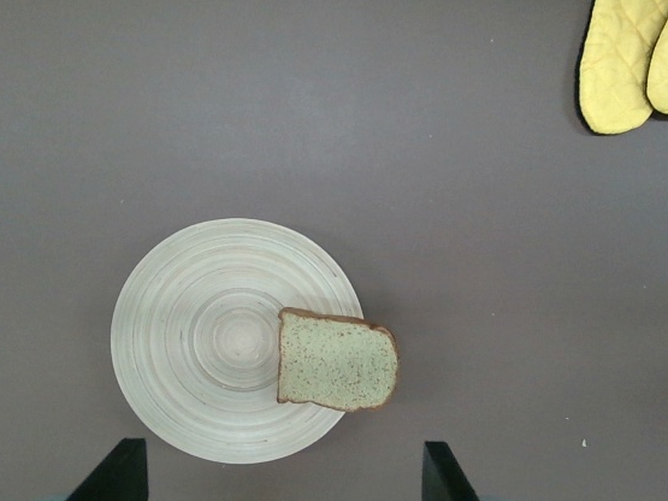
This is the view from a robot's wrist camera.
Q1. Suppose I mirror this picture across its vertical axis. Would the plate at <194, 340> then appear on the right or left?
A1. right

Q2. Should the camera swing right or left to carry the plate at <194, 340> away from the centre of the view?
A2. right

